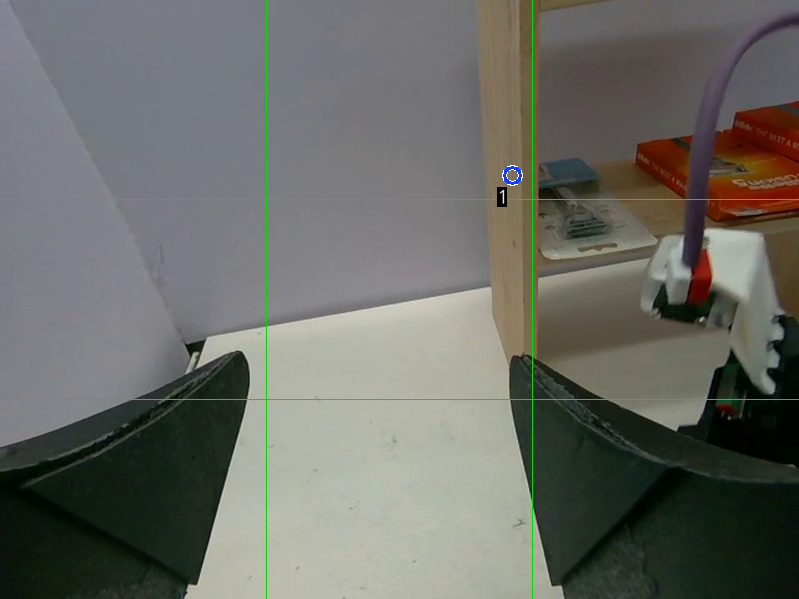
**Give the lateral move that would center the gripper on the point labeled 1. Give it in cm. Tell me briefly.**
Maybe 10.7 cm to the right.

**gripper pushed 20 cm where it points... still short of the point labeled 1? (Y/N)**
Y

